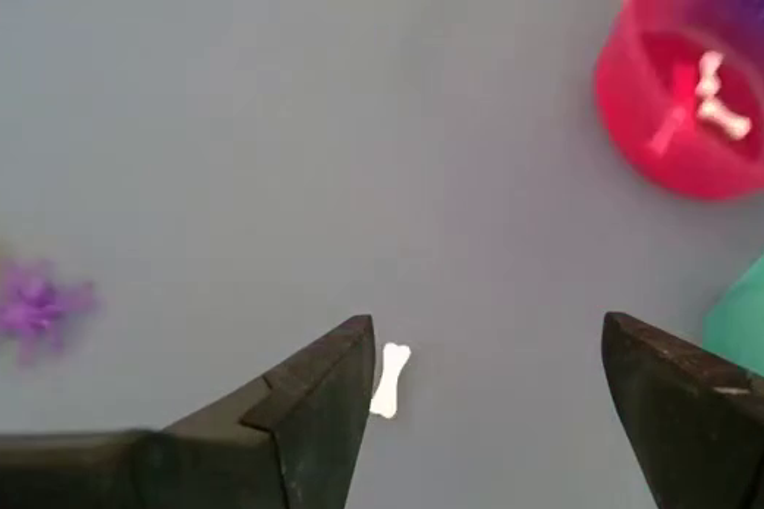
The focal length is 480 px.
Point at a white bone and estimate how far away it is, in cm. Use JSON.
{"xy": [389, 380], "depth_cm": 16.6}
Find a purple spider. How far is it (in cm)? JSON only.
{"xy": [38, 310], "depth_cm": 15.1}
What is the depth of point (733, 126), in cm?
22.5
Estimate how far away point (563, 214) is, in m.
0.203
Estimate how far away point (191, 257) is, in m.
0.167
